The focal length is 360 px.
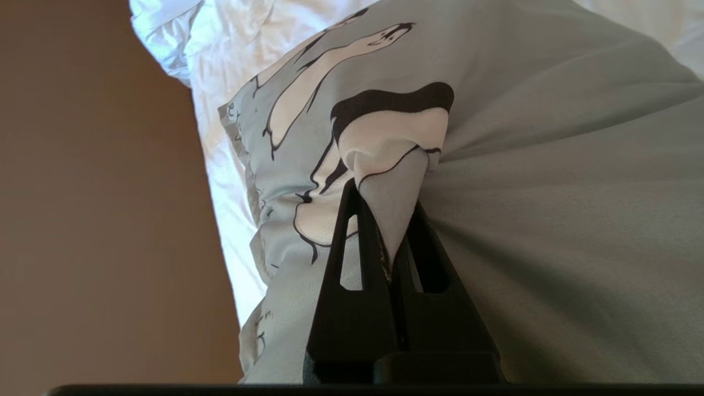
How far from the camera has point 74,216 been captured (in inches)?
55.73

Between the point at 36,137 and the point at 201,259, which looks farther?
the point at 201,259

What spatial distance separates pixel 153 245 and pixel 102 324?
0.374 m

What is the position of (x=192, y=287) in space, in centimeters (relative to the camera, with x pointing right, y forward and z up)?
(-75.4, 167.7, -41.8)

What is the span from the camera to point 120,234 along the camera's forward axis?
1520mm

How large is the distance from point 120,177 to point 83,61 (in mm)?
593

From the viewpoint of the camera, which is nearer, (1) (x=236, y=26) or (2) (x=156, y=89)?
(1) (x=236, y=26)

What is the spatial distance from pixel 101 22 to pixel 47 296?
1.278 m

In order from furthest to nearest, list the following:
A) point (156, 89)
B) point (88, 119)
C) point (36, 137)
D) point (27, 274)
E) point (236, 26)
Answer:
point (156, 89), point (88, 119), point (36, 137), point (27, 274), point (236, 26)

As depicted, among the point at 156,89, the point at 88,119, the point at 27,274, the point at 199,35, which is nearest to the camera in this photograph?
the point at 199,35

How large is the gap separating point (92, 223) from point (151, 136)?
0.544 m

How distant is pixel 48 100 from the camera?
1501 mm

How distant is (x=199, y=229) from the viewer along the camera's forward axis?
1.821m

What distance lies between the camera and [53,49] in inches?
61.41

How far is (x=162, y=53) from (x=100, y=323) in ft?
3.359

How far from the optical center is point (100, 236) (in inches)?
57.38

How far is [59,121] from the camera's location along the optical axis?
4.924ft

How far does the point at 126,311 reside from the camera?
1428 millimetres

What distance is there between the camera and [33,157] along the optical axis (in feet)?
4.543

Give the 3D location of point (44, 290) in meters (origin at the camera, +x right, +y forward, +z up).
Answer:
(-1.095, 1.262, -0.324)

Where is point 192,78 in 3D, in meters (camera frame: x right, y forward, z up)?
(-0.472, 1.050, 0.355)

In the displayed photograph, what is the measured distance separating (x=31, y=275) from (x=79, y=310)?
19.7 cm
